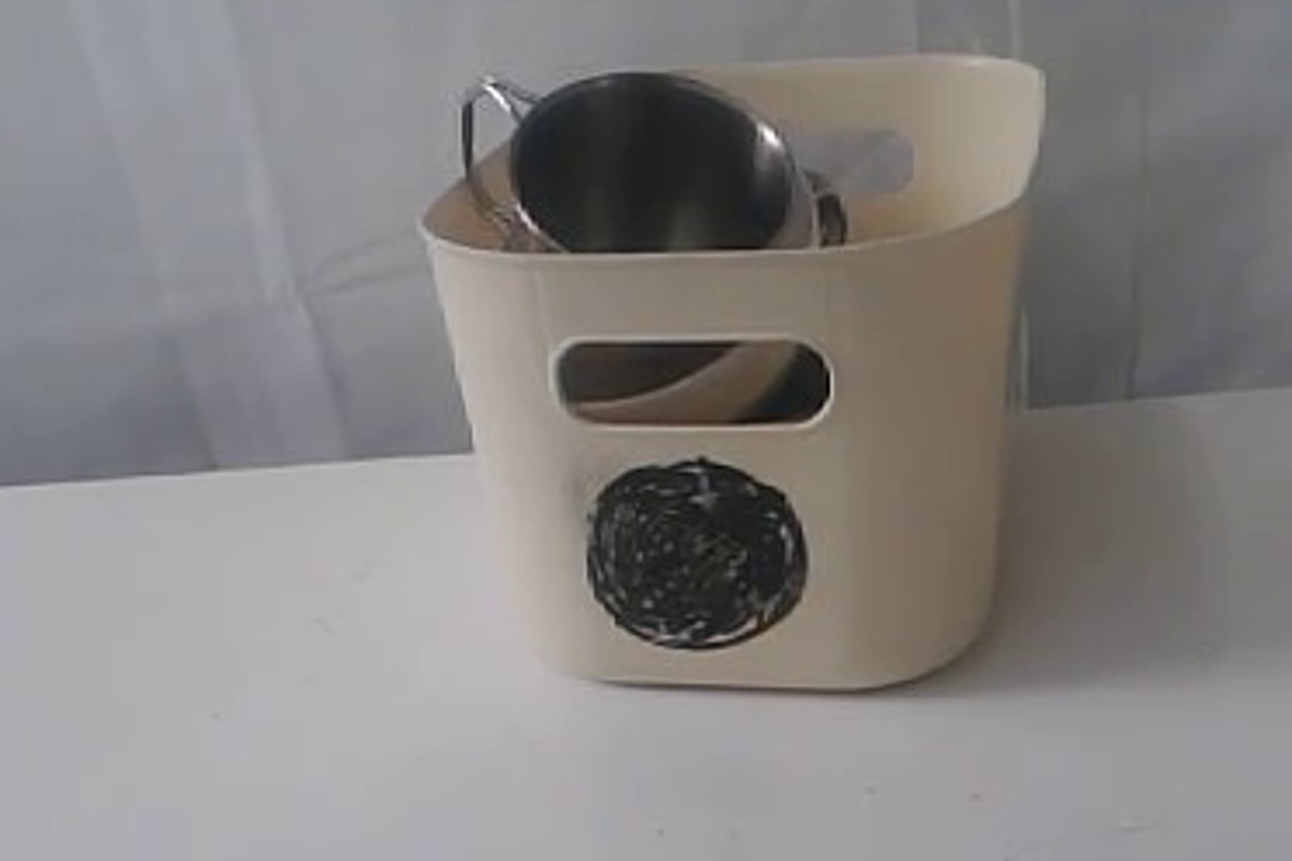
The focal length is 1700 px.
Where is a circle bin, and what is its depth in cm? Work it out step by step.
Pixel: (817, 553)
Edge pixels: (460, 373), (1005, 373)
Size in pixels = 1005 - 460 = 545 px
True size ≈ 15.6 cm
Distance from the camera = focal length × true size / size in pixels = 1700 × 15.6 / 545 = 48.7 cm
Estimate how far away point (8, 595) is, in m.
0.647
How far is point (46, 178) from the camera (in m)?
0.746
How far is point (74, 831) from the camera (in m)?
0.501
